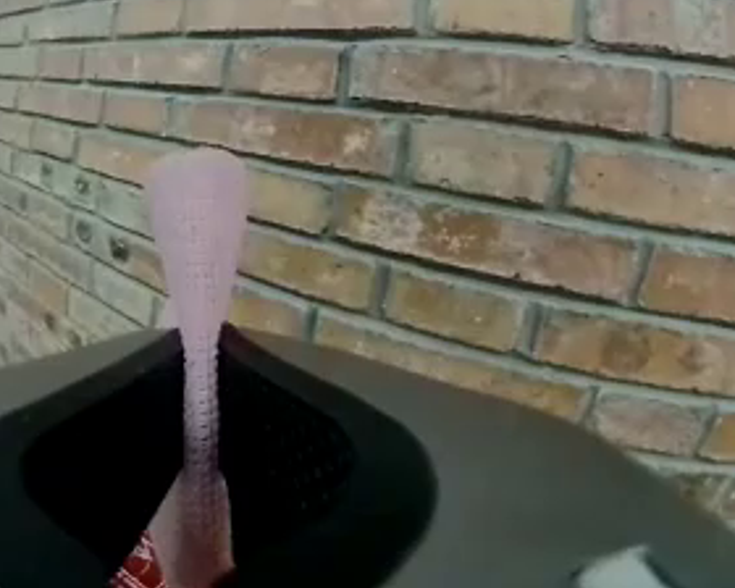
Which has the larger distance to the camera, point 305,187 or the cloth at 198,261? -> The farther one is point 305,187.
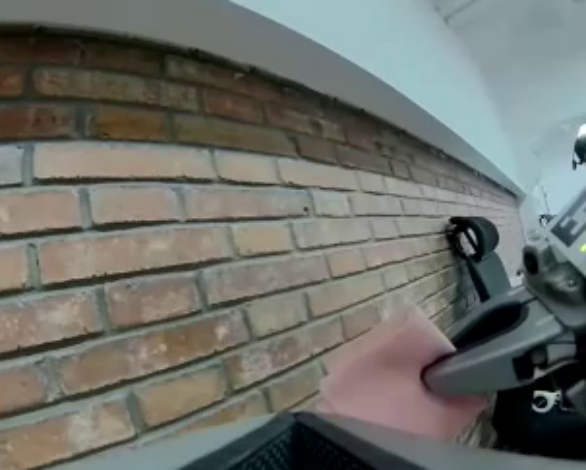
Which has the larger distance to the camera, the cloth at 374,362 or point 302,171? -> The farther one is point 302,171.
